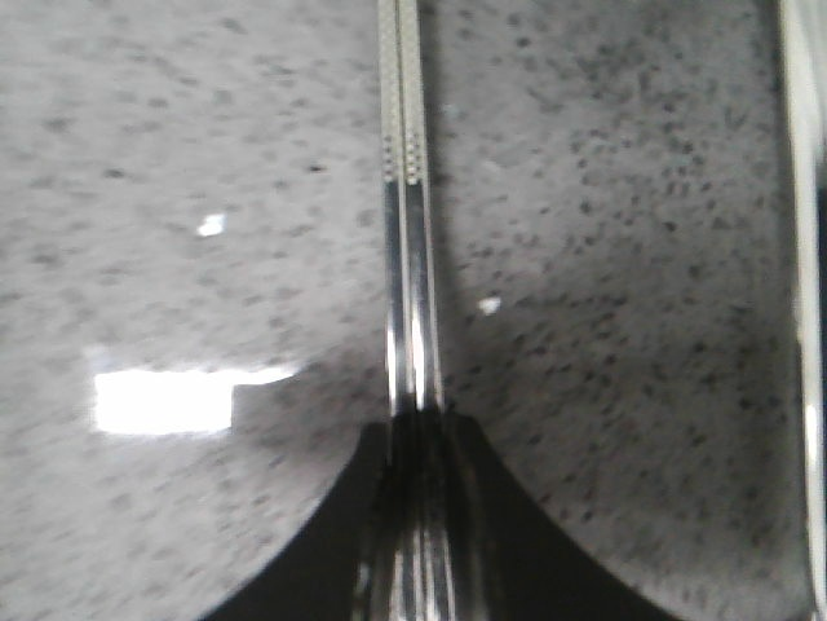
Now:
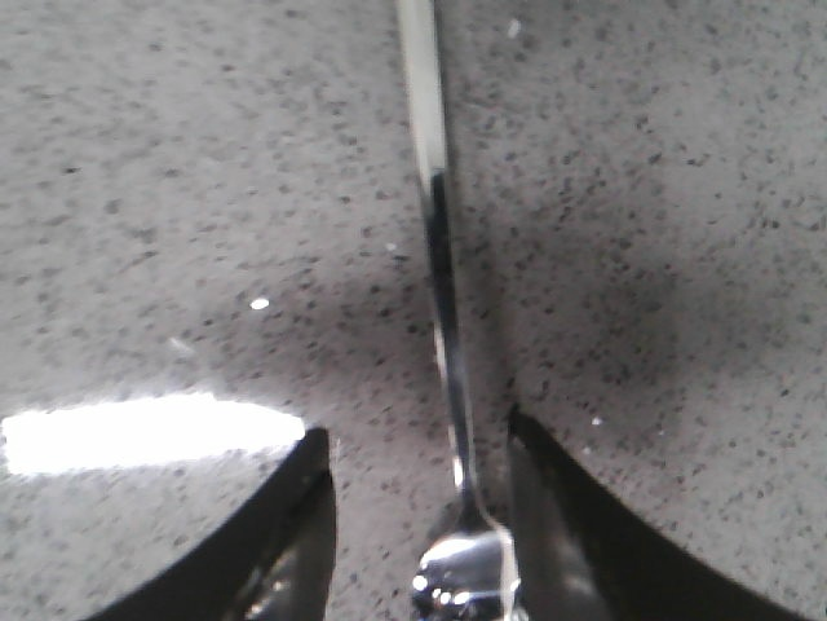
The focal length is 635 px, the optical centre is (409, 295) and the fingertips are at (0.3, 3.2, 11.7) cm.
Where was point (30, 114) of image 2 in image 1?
[268, 93]
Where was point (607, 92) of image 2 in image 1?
out of view
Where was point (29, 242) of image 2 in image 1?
[262, 255]
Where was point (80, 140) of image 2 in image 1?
[329, 131]
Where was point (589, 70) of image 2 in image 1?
out of view
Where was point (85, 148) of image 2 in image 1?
[335, 141]
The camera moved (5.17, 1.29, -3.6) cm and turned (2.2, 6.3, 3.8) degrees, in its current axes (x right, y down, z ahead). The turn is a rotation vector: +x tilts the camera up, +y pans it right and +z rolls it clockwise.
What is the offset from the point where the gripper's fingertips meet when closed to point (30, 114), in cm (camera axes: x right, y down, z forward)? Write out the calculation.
In image 1: (268, 93)
Lens distortion: small
With the camera's turn undone = (268, 93) rotated by (-2.2, -6.3, -3.8) degrees = (182, 126)
Parallax in x = 182 - 30 = 152 px
Pixels from centre = 182 - 409 = -227 px
Depth = (focal length * move right - pixels from centre * move ahead) / parallax = (635 * 5.17 - (-227) * (-3.6)) / 152 = (3282.95 - 817.2) / 152 = 2465.75 / 152 = 16.2 cm
Right of the camera = (x - centre x) * depth / focal length = (30 - 409) * 16.2 / 635 = -9.7 cm
Down from the camera = (y - centre y) * depth / focal length = (114 - 295) * 16.2 / 635 = -4.6 cm
From the fingertips = (right, down, depth) - fingertips = (-9.7, -4.6, 16.2) - (0.3, 3.2, 11.7) = (-10.0, -7.8, 4.5) cm
Would the fingertips close on that exact spot? no
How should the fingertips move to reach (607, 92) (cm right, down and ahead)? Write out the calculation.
In image 1: out of view, so can't triangulate
Depth ≈ 16.9 cm
Right of the camera = (x - centre x) * depth / focal length = (607 - 409) * 16.9 / 635 = 5.3 cm
Down from the camera = (y - centre y) * depth / focal length = (92 - 295) * 16.9 / 635 = -5.4 cm
From the fingertips = (right, down, depth) - fingertips = (5.3, -5.4, 16.9) - (0.3, 3.2, 11.7) = (5.0, -8.6, 5.2) cm
Would the fingertips close on that exact spot? no
